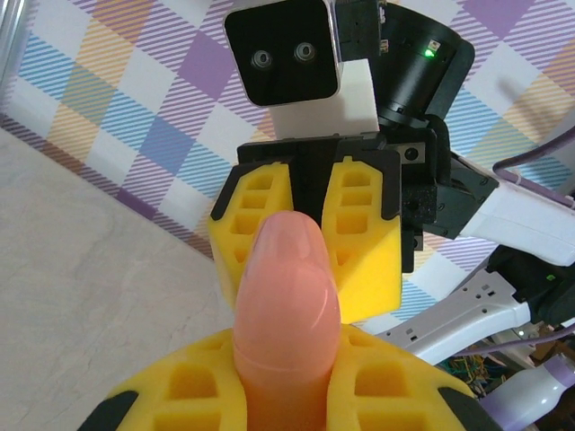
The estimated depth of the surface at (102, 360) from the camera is 411 mm.
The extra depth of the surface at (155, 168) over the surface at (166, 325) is 216 mm.
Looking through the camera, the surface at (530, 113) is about 618 mm away.
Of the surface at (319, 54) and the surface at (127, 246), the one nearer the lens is the surface at (319, 54).
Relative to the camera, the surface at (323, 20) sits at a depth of 132 mm.
